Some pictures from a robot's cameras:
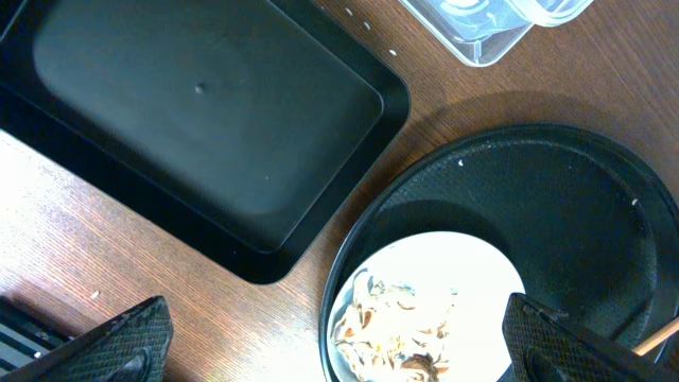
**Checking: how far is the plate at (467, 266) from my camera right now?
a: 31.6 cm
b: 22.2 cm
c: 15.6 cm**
a

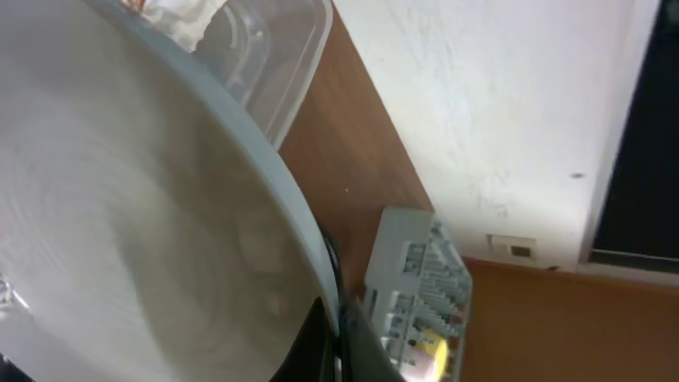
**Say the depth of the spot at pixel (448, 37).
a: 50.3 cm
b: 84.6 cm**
a

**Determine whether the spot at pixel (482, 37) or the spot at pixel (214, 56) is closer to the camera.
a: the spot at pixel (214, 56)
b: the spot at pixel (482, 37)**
a

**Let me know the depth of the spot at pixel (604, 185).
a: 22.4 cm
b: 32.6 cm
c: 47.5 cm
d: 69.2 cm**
d

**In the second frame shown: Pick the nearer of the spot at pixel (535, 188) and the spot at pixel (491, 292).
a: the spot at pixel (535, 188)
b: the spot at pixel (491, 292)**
a

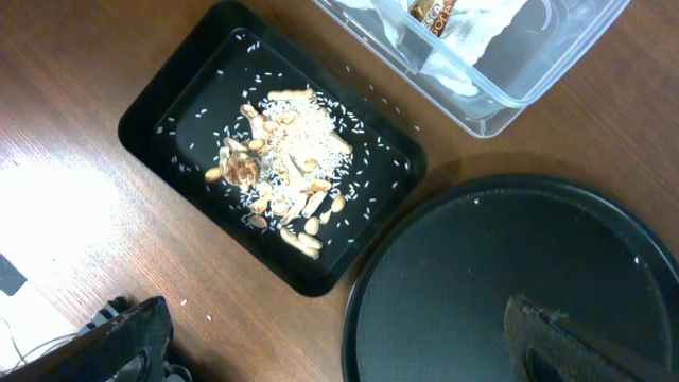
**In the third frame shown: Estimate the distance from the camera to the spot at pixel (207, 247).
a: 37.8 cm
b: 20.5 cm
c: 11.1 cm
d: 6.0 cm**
a

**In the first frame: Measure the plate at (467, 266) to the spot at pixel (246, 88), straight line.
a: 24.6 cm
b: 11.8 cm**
a

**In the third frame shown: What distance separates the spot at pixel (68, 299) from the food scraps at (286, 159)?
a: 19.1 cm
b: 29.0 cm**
b

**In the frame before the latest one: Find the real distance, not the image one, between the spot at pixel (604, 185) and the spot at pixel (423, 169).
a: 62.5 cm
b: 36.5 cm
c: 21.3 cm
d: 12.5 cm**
b

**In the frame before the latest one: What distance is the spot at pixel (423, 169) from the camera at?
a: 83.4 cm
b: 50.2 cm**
a

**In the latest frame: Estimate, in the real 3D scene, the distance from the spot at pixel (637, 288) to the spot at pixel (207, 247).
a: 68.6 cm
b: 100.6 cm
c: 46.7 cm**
c

